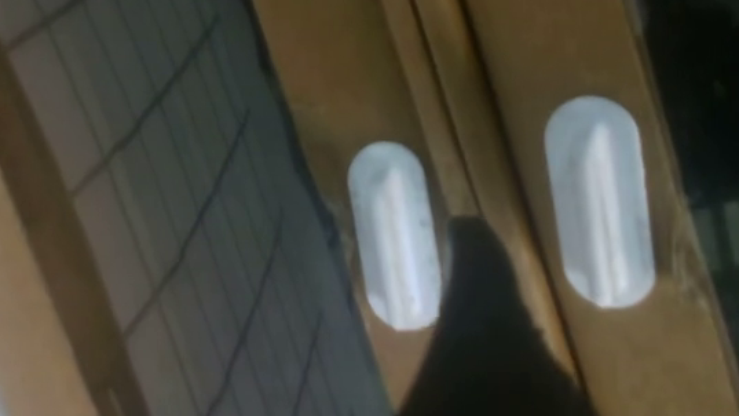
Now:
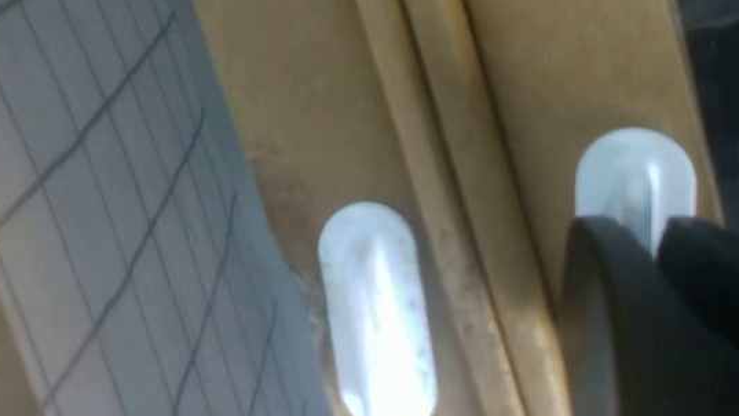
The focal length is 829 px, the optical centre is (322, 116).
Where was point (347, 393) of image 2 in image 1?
[372, 297]
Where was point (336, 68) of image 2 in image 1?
[359, 34]
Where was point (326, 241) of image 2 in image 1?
[354, 174]
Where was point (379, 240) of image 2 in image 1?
[395, 172]
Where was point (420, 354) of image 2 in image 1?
[429, 262]
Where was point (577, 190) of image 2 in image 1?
[551, 126]
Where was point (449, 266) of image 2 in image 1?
[451, 191]
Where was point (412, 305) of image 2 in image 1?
[422, 223]
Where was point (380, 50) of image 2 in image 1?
[394, 19]
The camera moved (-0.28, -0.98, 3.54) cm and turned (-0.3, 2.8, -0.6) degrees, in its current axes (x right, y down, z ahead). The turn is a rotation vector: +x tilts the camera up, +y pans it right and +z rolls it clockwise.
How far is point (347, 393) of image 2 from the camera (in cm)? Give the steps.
Match in image 1: (372, 297)
Lens distortion: small
Corrected for the turn = (372, 297) rotated by (0.3, -2.8, 0.6) degrees = (330, 292)
Disparity in y = 292 - 393 = -101 px
Pixels from centre = 292 - 116 = 176 px
Depth = (focal length * move down - pixels from centre * move ahead) / disparity = (829 * (-0.98) - 176 * 3.54) / (-101) = (-812.42 - 623.04) / (-101) = -1435.46 / (-101) = 14.2 cm
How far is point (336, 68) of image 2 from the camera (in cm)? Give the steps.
Match in image 1: (359, 34)
Lens distortion: small
Corrected for the turn = (359, 34) rotated by (0.3, -2.8, 0.6) degrees = (319, 30)
Disparity in y = 30 - 68 = -38 px
Pixels from centre = 30 - 116 = -86 px
Depth = (focal length * move down - pixels from centre * move ahead) / disparity = (829 * (-0.98) - (-86) * 3.54) / (-38) = (-812.42 - (-304.44)) / (-38) = -507.98 / (-38) = 13.4 cm
